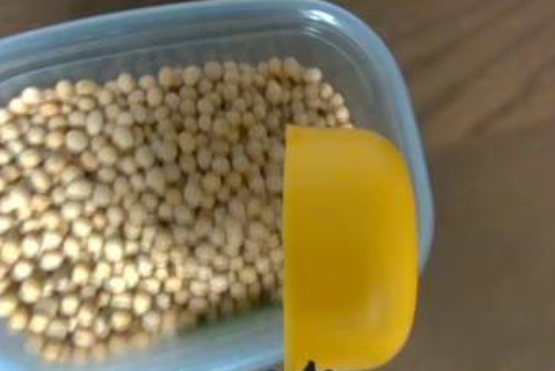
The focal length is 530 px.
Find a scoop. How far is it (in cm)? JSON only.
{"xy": [351, 229], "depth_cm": 9.8}
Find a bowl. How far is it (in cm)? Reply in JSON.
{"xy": [242, 28], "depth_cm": 18.4}
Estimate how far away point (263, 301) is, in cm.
19.5
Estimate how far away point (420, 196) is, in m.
0.192
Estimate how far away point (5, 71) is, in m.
0.162
